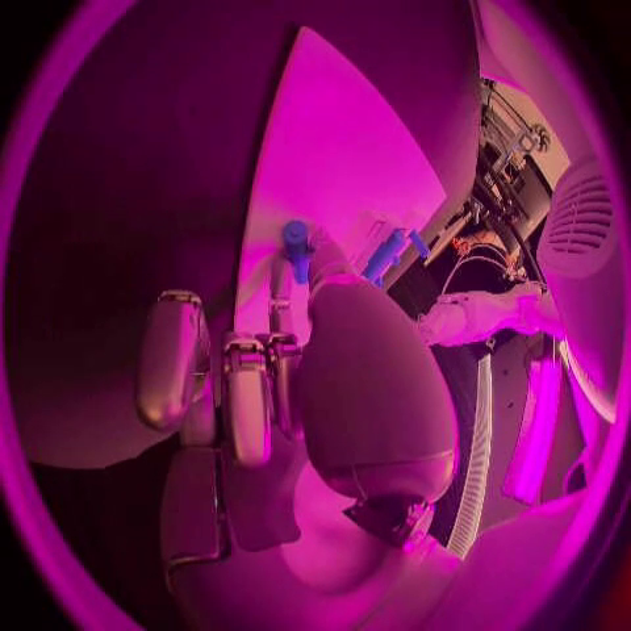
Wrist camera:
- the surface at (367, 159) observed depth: 0.099 m
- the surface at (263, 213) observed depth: 0.087 m
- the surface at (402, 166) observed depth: 0.124 m
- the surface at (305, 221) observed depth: 0.112 m
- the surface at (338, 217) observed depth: 0.130 m
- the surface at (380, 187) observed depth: 0.130 m
